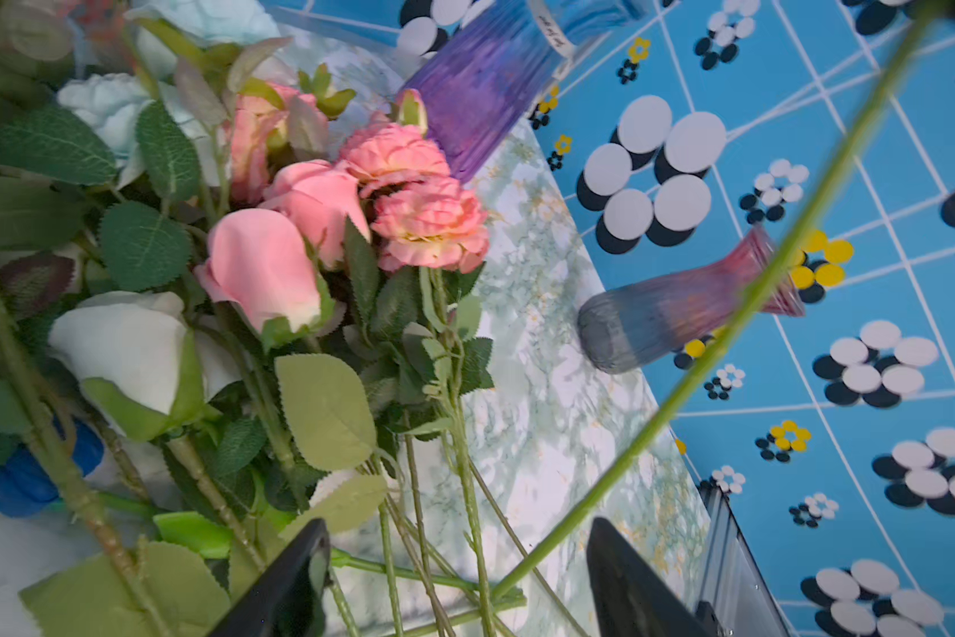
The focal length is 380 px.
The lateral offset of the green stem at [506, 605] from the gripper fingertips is 4.3 centimeters right.
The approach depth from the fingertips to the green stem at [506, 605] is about 10.8 centimeters.
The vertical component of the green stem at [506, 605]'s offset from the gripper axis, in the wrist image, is 22.6 centimeters down.
